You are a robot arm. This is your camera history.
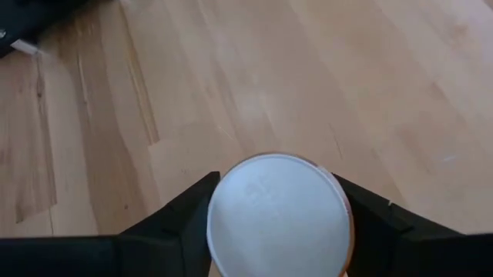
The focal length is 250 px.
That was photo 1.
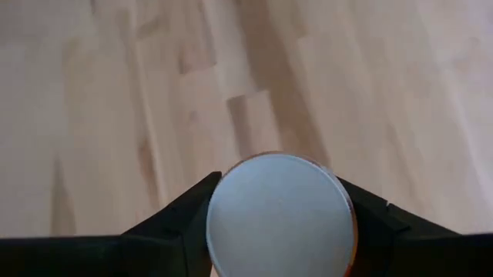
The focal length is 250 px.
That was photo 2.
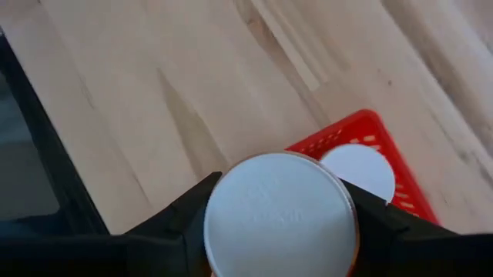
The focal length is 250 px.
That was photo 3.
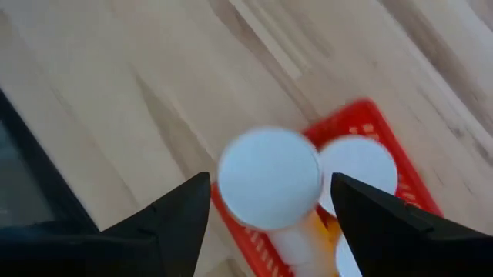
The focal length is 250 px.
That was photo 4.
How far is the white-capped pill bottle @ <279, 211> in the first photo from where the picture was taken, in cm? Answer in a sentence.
That's 7.4 cm.
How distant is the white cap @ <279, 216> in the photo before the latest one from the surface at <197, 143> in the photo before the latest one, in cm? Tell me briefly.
Around 16.0 cm, point to point.
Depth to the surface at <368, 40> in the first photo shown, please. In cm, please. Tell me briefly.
Approximately 14.9 cm.
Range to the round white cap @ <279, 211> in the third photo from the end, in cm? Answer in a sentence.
It's about 7.5 cm away.
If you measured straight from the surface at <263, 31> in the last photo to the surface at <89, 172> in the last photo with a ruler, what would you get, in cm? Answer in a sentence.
It comes to 20.8 cm.
